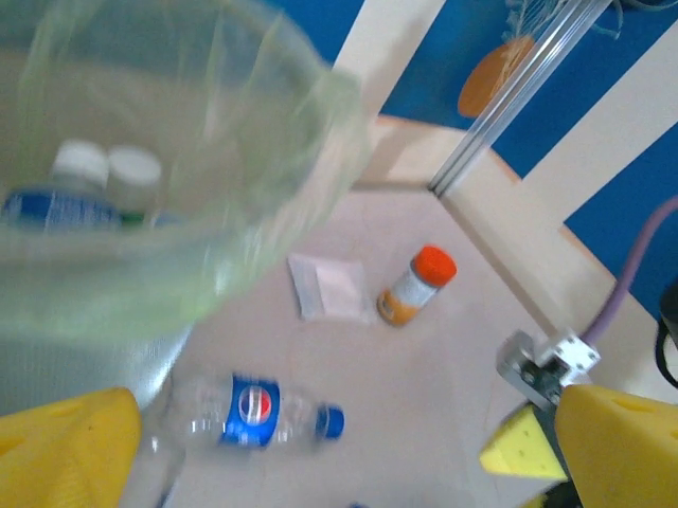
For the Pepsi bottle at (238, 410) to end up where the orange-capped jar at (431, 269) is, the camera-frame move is 187 mm right, 104 mm up and 163 mm forward.
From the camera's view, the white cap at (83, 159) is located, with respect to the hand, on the left.
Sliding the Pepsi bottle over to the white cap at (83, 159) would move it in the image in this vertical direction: up.
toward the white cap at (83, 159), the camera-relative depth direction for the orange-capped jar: closer
